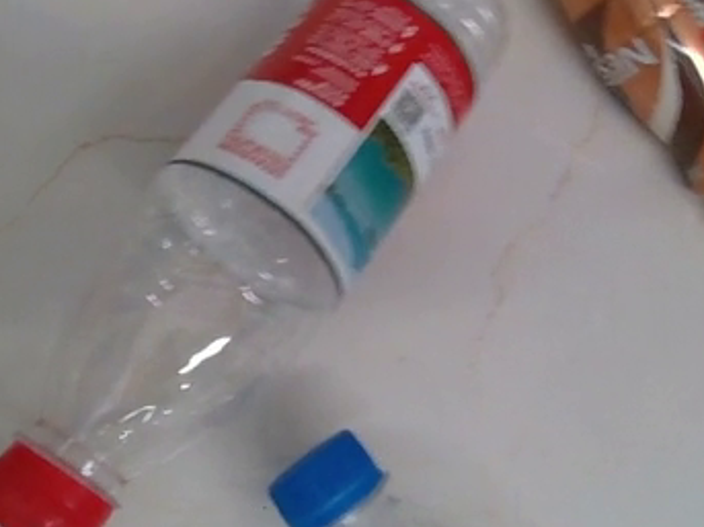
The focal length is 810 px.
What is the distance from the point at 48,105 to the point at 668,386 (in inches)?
9.91

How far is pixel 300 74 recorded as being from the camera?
0.240 meters

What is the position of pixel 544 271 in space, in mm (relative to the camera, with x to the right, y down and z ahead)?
(75, 3, 313)

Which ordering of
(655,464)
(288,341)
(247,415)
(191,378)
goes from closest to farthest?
(191,378), (288,341), (247,415), (655,464)

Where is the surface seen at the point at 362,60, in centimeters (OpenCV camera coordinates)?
(0.3, -6.2, 24.4)

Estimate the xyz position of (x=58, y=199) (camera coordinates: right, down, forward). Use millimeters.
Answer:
(-94, -21, 261)

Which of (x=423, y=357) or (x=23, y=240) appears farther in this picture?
(x=423, y=357)

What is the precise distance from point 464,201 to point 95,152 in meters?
0.136

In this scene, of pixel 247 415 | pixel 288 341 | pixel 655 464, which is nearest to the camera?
pixel 288 341

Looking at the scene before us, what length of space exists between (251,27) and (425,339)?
0.134 metres

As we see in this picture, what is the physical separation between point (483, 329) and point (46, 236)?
0.154 meters

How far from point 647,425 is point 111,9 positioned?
0.252 m

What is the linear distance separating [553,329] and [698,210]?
100mm

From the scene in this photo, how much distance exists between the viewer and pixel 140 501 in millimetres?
242

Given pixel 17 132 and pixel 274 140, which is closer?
pixel 274 140

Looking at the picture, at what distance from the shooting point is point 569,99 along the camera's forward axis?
0.345m

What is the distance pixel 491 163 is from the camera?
32.1 centimetres

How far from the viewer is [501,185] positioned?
31.9 cm

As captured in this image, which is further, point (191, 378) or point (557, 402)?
point (557, 402)

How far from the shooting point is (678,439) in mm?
310

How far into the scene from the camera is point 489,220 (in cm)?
31.2

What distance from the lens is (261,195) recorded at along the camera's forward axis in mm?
220

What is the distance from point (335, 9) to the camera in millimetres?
256
